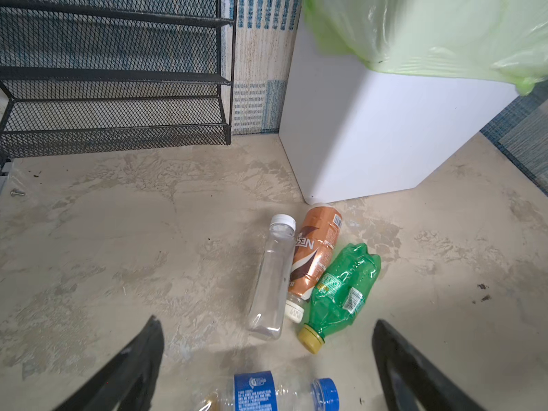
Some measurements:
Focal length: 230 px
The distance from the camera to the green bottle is 32.3 cm.
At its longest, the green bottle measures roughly 15.1 cm.
